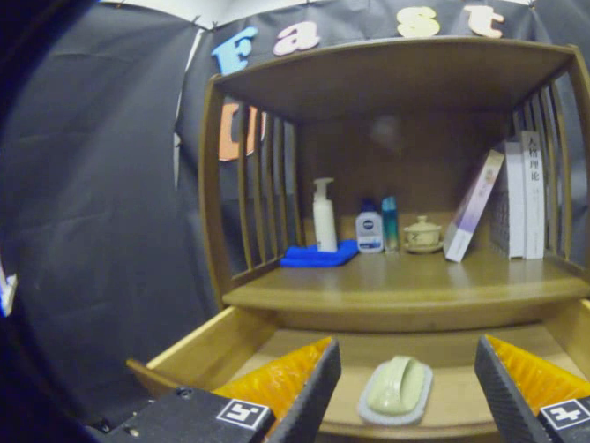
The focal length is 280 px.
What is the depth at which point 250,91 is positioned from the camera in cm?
47.5

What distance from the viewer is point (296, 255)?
0.592 metres

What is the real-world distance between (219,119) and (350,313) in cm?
40.3

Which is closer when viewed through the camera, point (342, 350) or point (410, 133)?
point (342, 350)

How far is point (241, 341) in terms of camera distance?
408 mm

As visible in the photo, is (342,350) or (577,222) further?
(577,222)

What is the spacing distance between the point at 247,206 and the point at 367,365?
363mm

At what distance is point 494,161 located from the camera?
0.395 meters

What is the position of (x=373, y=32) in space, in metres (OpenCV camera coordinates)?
(0.245, -1.033, 1.026)

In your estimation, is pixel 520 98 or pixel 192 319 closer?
pixel 520 98

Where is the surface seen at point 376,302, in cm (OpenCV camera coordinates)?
(9.7, 11.6, 33.2)

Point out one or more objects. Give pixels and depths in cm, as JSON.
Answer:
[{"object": "pump bottle", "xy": [324, 214], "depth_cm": 62.4}, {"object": "pale green soap dish", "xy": [394, 388], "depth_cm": 24.9}]

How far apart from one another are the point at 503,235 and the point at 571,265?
0.179 metres

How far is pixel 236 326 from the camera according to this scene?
1.342 feet

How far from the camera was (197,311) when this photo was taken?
1.245 meters

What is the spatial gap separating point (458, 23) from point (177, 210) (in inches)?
65.68

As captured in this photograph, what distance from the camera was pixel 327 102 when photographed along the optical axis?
54.5cm

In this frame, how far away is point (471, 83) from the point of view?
0.374m
